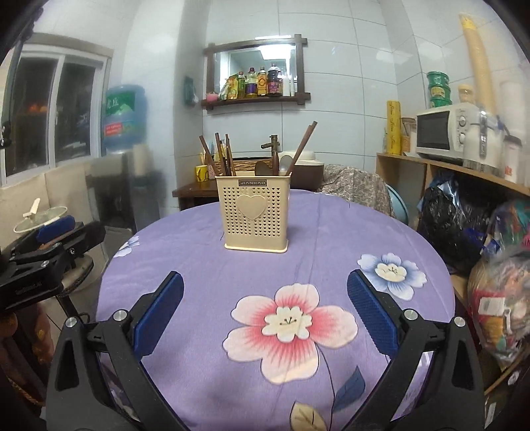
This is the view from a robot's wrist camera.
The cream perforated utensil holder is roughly 129 millimeters across.
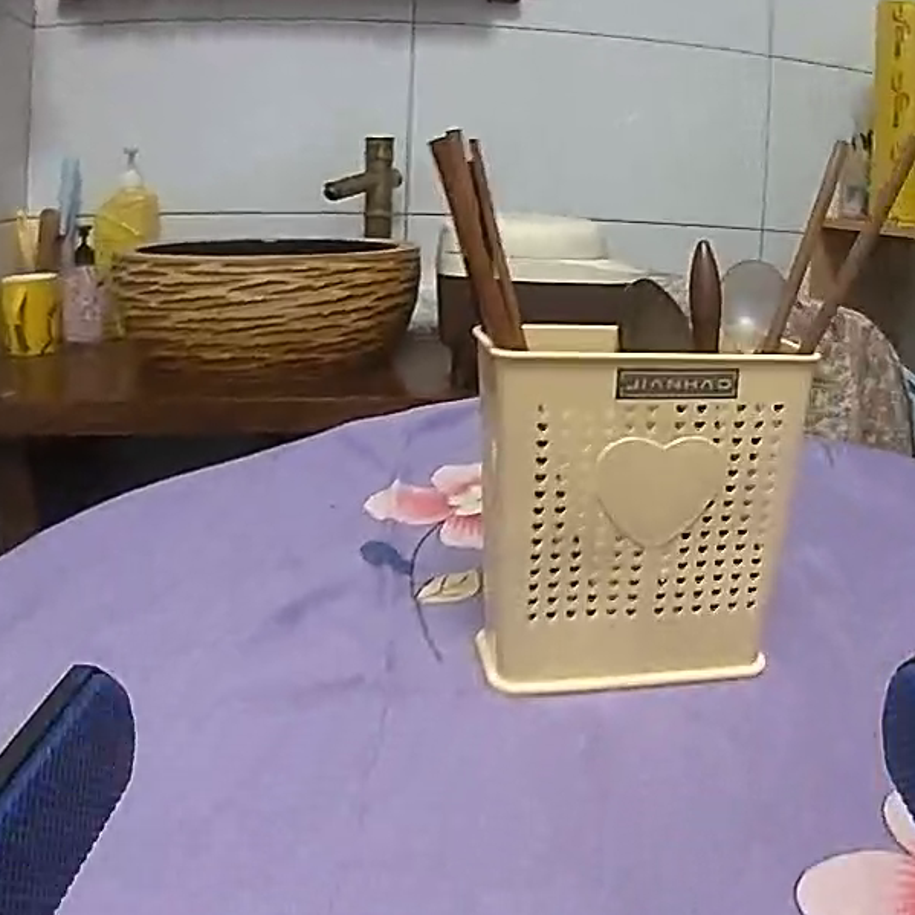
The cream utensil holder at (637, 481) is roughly 133 millimeters across.
